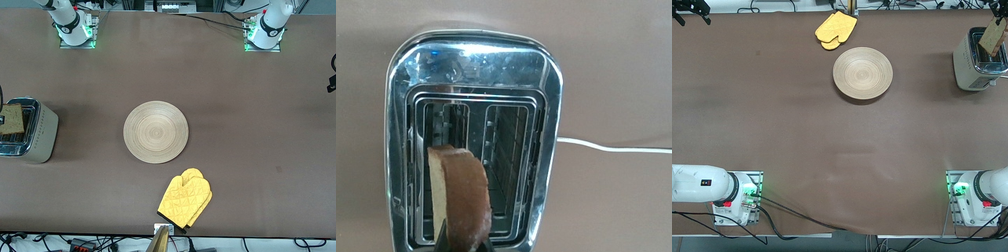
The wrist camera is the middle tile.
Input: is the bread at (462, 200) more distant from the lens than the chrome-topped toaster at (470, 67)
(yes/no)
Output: no
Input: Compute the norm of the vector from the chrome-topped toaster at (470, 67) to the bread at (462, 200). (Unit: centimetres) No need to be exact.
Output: 14
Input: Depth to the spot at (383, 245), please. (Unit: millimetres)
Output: 491
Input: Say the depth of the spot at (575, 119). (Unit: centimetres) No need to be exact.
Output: 49
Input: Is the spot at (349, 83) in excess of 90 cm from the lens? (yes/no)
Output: no
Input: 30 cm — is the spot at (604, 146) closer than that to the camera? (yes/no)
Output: no
